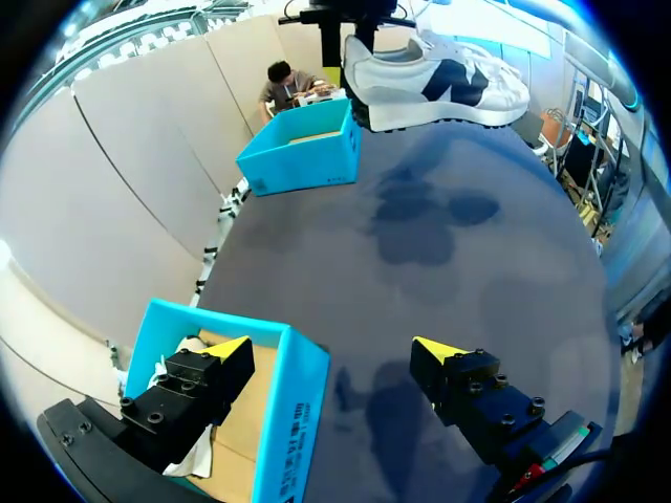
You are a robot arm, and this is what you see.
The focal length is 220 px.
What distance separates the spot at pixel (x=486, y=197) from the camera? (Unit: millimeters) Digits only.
412
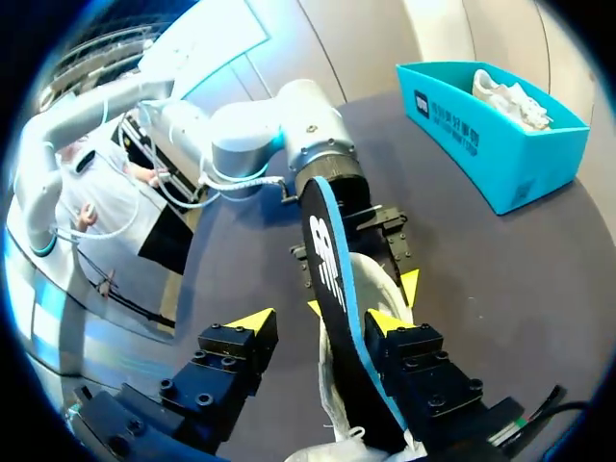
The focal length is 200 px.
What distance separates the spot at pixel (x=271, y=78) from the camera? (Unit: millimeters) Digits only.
1275
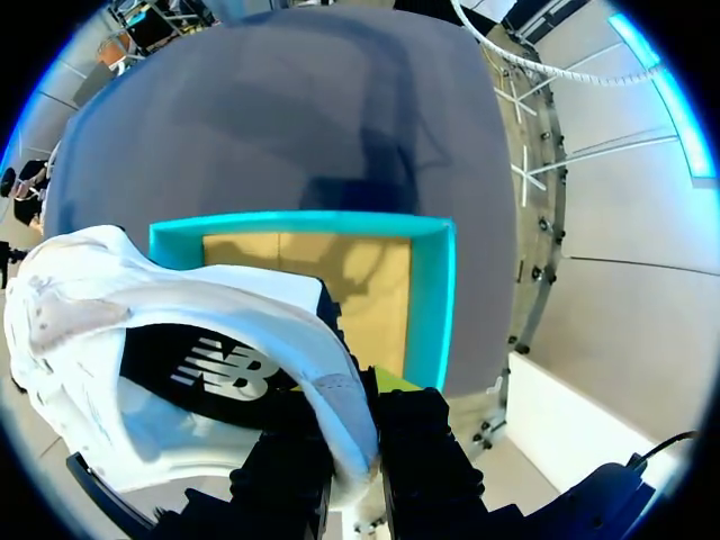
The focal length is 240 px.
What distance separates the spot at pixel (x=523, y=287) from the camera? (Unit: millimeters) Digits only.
1273
